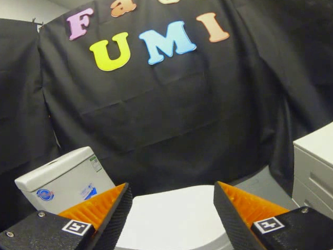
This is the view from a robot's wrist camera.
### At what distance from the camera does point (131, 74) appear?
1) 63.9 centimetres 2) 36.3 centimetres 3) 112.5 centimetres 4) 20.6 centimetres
3

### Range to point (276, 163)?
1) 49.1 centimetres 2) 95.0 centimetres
2

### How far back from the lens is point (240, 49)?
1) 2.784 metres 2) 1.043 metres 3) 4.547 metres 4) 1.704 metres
2

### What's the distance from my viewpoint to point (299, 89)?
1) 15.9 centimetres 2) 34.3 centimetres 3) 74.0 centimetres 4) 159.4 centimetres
3

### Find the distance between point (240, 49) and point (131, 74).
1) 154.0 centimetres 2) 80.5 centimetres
2

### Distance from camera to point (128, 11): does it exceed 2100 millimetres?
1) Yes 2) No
2

